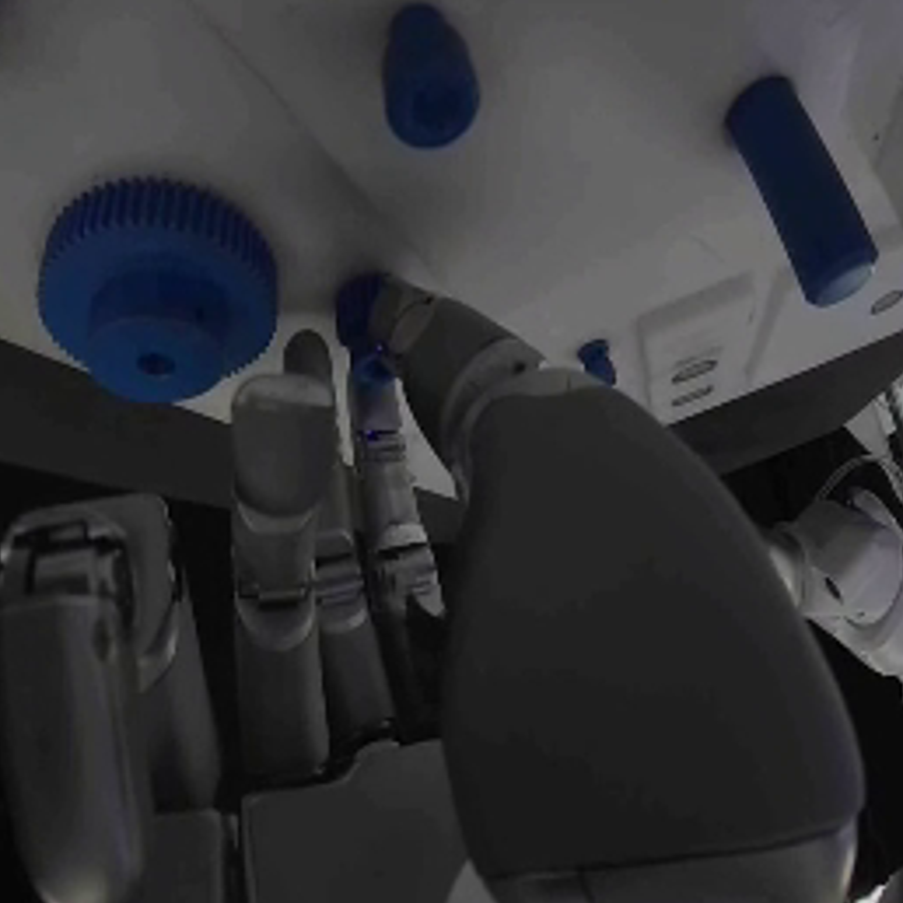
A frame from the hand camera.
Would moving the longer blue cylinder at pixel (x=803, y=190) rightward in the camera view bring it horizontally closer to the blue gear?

no

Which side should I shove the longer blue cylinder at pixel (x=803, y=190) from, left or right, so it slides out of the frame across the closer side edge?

left

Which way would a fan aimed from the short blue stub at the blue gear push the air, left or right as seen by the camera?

left

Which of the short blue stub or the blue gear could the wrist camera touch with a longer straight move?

the blue gear

